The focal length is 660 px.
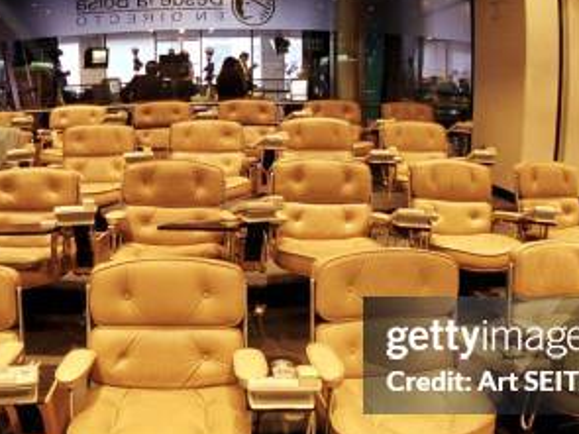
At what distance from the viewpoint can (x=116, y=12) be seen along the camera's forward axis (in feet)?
31.9

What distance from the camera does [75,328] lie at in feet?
11.5

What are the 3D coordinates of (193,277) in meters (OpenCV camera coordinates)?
(-0.37, 0.23, 2.50)

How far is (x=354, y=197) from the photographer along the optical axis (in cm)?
388

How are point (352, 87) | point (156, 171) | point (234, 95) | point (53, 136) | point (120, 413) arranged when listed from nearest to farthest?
point (120, 413), point (156, 171), point (53, 136), point (234, 95), point (352, 87)

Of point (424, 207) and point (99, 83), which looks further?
point (99, 83)

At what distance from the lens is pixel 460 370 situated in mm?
2698

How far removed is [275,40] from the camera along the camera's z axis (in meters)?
10.0

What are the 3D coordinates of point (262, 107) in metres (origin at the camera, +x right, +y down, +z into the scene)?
(-0.29, -1.14, 6.89)

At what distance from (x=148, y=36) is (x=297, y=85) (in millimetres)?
2355

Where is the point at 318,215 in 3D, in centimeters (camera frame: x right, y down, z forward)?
(16, -1, 384)

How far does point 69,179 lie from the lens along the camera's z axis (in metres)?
3.81

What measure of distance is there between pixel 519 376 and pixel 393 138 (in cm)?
326

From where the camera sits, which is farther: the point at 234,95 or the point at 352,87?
the point at 352,87

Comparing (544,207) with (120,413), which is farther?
(544,207)

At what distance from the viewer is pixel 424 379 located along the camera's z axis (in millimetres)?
2595

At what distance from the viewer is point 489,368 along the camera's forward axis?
2.75m

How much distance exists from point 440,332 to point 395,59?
7.64 metres

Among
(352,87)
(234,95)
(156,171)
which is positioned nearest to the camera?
(156,171)

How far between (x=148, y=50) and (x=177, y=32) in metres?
0.52

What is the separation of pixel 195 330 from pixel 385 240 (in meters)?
2.25

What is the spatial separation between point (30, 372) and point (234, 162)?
3.20 metres

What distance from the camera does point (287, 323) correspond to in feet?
11.8
